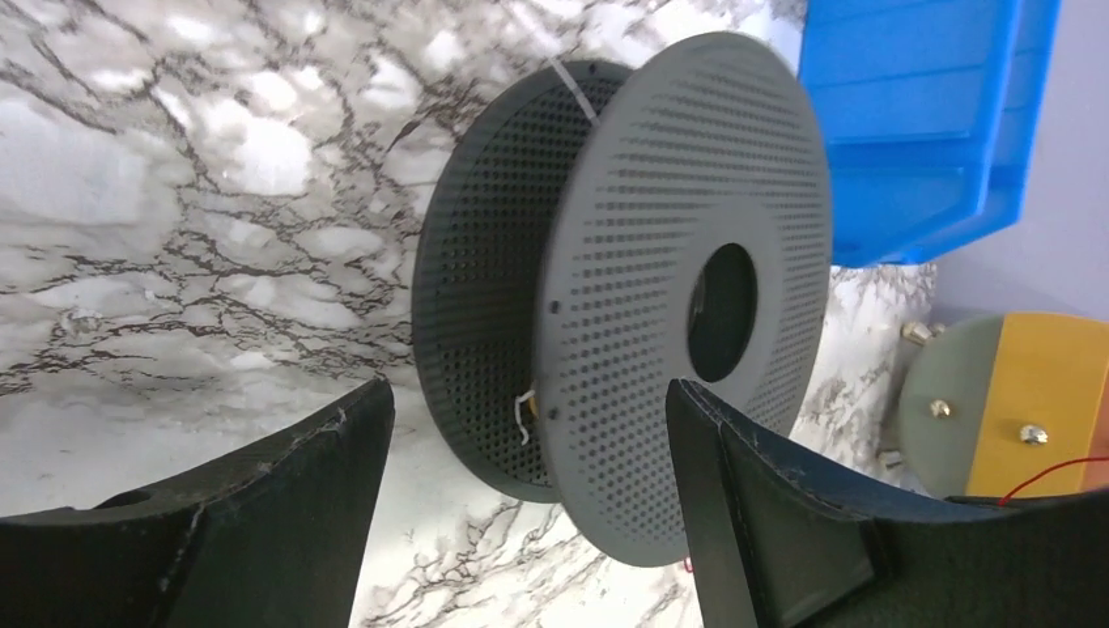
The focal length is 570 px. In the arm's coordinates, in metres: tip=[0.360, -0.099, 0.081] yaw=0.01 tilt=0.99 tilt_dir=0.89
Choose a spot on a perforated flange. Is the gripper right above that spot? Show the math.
Perforated flange: pixel (695, 202)
Going straight down, the gripper lands at: (407, 353)
Gap right in the picture ~ 0.071 m
Gap up in the picture ~ 0.050 m
Picture right, in the arm's axes = (cos(yaw), sin(yaw)) = (cos(0.01), sin(0.01)) = (1.000, 0.010)
Picture up, in the arm's axes = (-sin(yaw), cos(yaw)) = (-0.010, 1.000)
Move = gap right * picture right + gap up * picture up = 0.071 * (1.000, 0.010) + 0.050 * (-0.010, 1.000) = (0.070, 0.051) m
Goal = tip + move = (0.360, -0.099) + (0.070, 0.051) = (0.430, -0.048) m
Distance to move = sqrt(0.070**2 + 0.051**2) = 0.087 m
Lined up (within 0.02 m)? 0.087 >= 0.02, so no
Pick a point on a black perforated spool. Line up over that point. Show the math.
Black perforated spool: pixel (494, 202)
Going straight down, the gripper lands at: (407, 353)
Gap right in the picture ~ 0.039 m
Gap up in the picture ~ 0.052 m
Picture right, in the arm's axes = (cos(yaw), sin(yaw)) = (cos(0.01), sin(0.01)) = (1.000, 0.010)
Picture up, in the arm's axes = (-sin(yaw), cos(yaw)) = (-0.010, 1.000)
Move = gap right * picture right + gap up * picture up = 0.039 * (1.000, 0.010) + 0.052 * (-0.010, 1.000) = (0.038, 0.052) m
Goal = tip + move = (0.360, -0.099) + (0.038, 0.052) = (0.398, -0.047) m
Distance to move = sqrt(0.038**2 + 0.052**2) = 0.064 m
Lined up before moving (within 0.02 m)? 0.064 >= 0.02, so no
